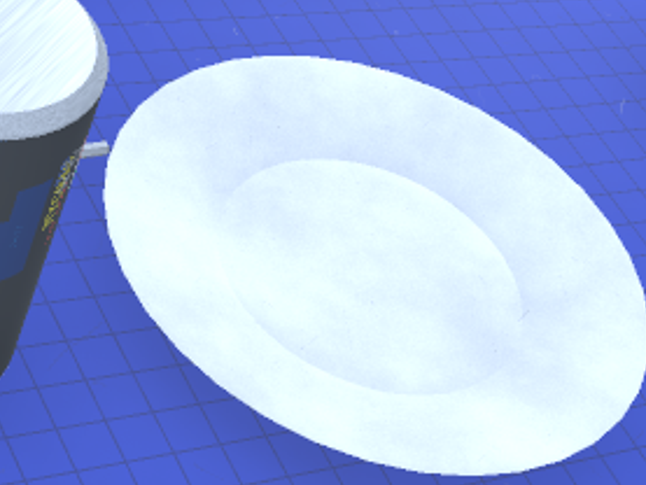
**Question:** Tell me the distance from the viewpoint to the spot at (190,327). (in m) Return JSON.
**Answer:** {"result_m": 0.579}

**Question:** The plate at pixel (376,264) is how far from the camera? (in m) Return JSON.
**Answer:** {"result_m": 0.640}

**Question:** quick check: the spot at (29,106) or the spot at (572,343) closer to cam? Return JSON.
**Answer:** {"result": "spot at (29,106)"}

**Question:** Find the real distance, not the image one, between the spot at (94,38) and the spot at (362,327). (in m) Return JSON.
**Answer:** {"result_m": 0.155}

